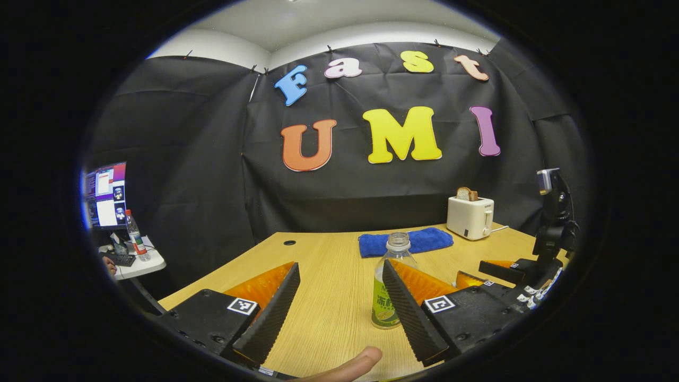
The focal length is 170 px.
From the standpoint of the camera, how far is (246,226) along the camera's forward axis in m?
0.769

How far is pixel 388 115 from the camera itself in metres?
0.654

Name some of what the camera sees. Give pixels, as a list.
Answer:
- side desk [135, 267]
- lit monitor [106, 195]

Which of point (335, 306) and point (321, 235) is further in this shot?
point (321, 235)

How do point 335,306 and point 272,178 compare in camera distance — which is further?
point 272,178

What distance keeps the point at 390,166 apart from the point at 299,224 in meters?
0.519

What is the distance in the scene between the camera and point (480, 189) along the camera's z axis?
1.941ft

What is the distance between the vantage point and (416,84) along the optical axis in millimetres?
608

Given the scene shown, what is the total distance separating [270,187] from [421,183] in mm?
707

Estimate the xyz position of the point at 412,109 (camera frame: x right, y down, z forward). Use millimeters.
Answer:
(336, -435, 624)

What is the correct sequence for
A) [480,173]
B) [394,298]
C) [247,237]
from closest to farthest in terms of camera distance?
1. [394,298]
2. [480,173]
3. [247,237]

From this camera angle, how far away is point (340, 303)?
27.3 centimetres

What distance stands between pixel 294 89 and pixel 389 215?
0.936 m

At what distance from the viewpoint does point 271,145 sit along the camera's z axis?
0.791 m

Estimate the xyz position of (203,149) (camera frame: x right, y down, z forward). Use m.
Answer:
(-0.658, -0.241, 0.591)

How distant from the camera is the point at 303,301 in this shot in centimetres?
28.2

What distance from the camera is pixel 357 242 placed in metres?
0.609

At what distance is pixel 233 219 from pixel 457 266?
93.4cm
